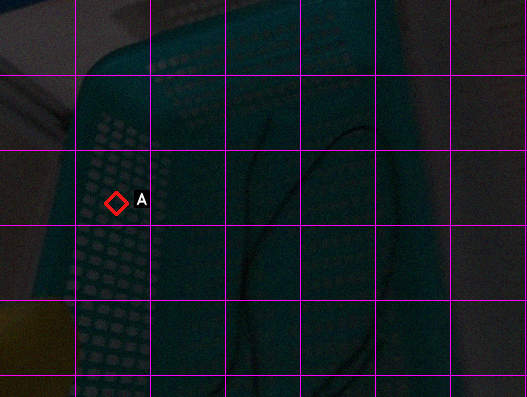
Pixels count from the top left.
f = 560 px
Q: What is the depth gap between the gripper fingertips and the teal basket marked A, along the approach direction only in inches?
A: 11.2
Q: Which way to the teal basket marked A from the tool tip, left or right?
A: left
